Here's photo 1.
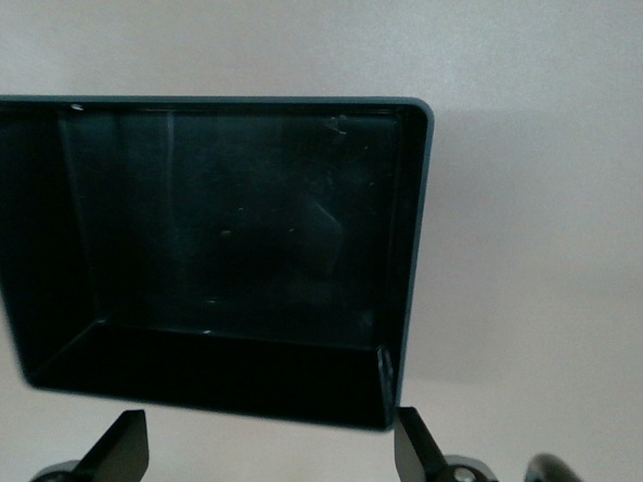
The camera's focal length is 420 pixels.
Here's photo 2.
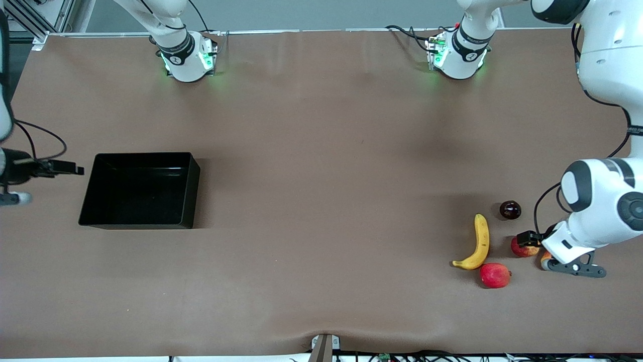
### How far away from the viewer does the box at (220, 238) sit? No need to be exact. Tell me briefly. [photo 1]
40 cm from the camera.

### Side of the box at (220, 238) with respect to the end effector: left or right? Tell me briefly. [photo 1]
Left for the box at (220, 238).

